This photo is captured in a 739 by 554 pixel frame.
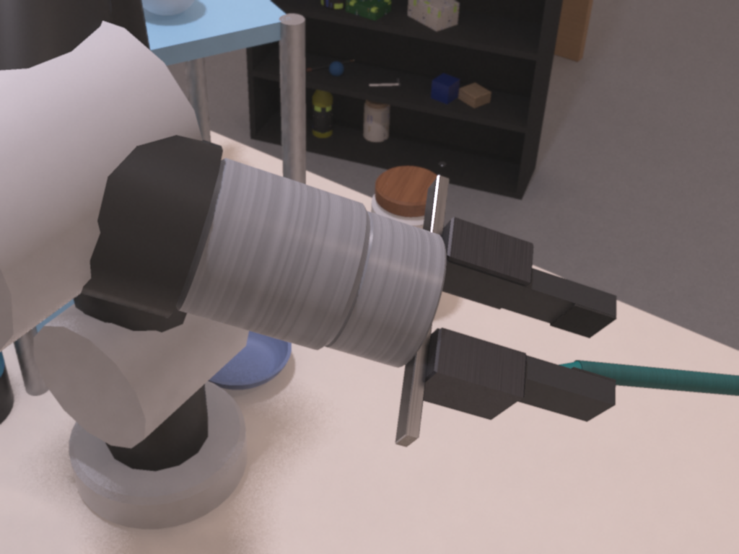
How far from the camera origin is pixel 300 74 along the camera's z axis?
77.0 centimetres

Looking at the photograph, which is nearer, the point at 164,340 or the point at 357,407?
the point at 164,340

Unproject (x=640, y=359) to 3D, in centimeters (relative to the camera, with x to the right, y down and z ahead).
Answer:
(23.6, 7.2, 87.4)

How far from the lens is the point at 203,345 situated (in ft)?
2.187

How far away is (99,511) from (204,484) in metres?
0.079

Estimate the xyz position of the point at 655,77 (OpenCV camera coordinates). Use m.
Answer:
(0.919, -0.641, 3.229)

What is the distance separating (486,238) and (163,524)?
14.84 inches

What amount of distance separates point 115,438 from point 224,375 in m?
0.176

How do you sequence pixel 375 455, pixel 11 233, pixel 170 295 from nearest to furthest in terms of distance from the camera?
1. pixel 11 233
2. pixel 170 295
3. pixel 375 455

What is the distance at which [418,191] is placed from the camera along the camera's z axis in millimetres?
826

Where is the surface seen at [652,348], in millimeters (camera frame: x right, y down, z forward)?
(249, 63, 885)

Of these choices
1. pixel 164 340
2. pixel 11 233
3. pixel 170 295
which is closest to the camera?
pixel 11 233

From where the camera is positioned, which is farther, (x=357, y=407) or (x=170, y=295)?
(x=357, y=407)

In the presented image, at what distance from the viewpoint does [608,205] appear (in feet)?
8.737

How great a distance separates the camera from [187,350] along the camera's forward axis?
65.4 cm

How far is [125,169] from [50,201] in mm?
35

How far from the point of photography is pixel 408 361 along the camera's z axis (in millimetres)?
432

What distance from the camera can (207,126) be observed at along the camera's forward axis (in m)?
1.009

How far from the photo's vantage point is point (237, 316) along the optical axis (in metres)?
0.411

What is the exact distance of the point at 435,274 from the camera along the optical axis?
0.420 metres

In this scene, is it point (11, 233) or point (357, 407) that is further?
point (357, 407)

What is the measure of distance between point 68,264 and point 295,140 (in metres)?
0.448

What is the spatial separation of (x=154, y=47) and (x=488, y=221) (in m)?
1.938
